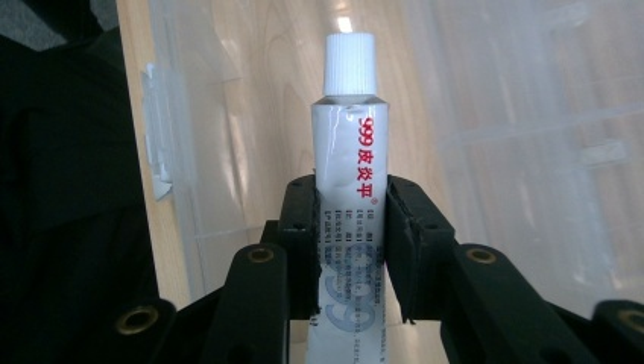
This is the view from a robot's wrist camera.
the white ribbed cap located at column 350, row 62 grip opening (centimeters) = 1.4
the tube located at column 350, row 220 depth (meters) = 0.093
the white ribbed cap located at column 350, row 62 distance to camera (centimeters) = 9.2
